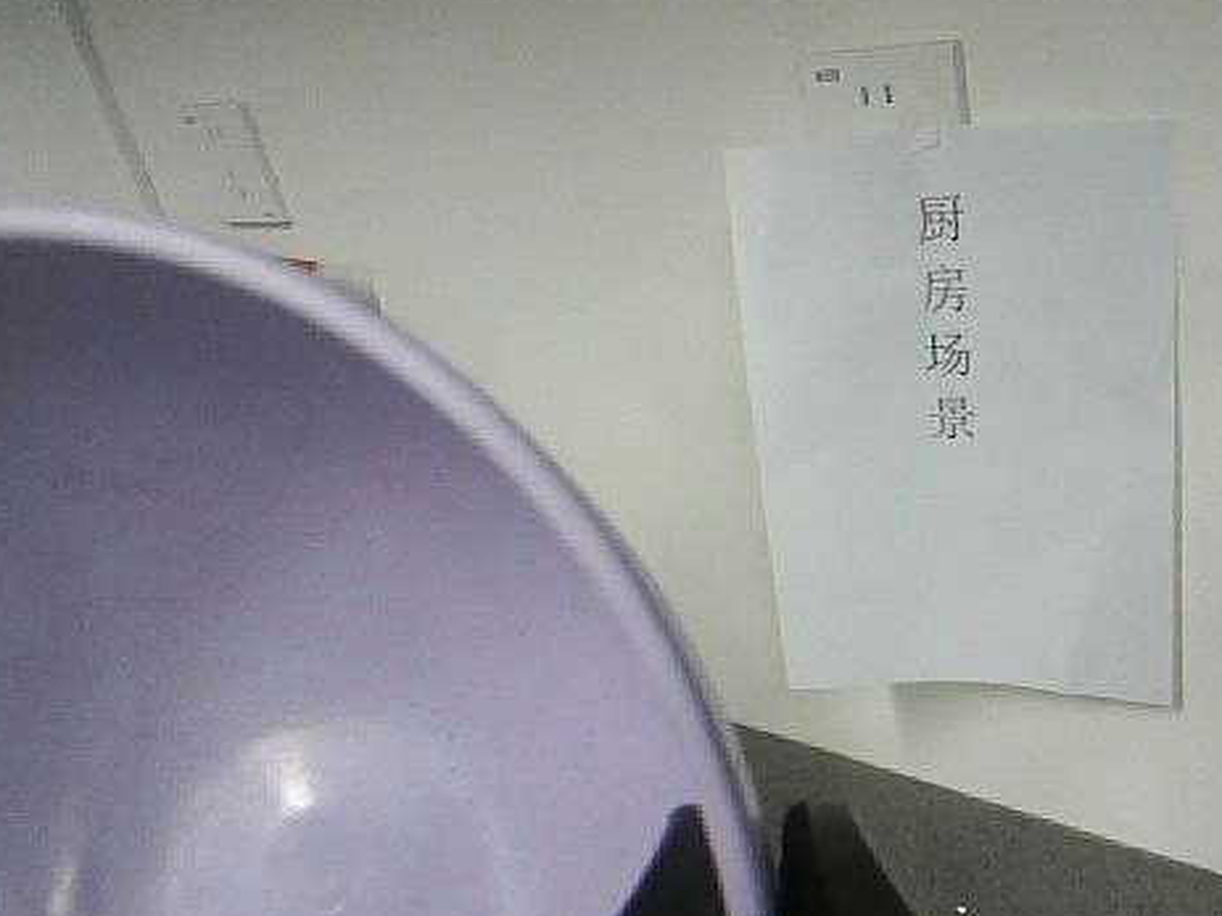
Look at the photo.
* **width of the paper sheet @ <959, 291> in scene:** 21.0 cm
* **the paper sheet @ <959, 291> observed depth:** 63.0 cm
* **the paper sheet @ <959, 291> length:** 29.9 cm
